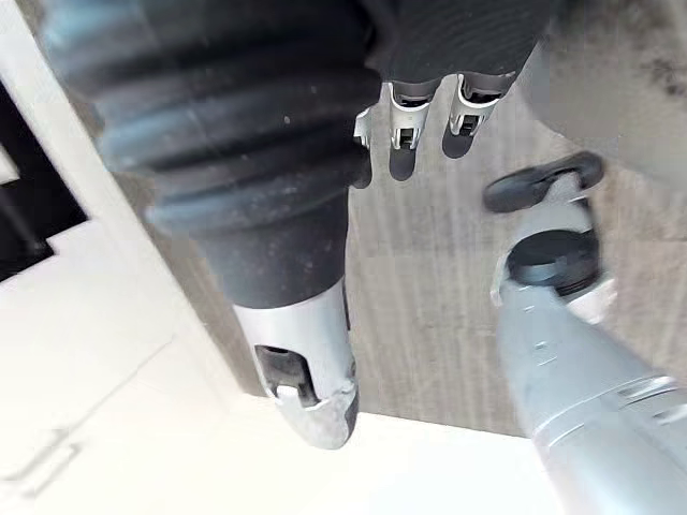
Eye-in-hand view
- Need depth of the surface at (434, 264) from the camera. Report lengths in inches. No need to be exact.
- 28 inches
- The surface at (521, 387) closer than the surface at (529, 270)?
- yes
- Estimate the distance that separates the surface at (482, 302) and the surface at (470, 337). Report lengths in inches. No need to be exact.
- 4 inches
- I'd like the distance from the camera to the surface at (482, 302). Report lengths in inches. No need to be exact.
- 28 inches
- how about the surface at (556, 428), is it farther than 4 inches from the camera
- yes
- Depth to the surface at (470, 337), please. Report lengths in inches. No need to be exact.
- 30 inches
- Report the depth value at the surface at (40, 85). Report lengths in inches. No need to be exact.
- 31 inches
